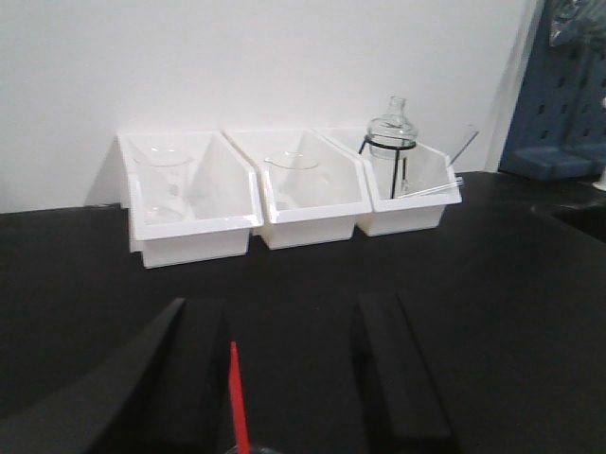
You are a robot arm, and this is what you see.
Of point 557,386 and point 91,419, point 91,419 is higher.
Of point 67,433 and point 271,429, point 67,433 is higher.
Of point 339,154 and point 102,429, point 102,429 is higher.
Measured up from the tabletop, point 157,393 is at twenty-five centimetres.
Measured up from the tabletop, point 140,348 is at twenty-six centimetres.
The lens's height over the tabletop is thirty-two centimetres.
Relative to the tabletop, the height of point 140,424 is twenty-five centimetres.
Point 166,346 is twenty-five centimetres above the tabletop.
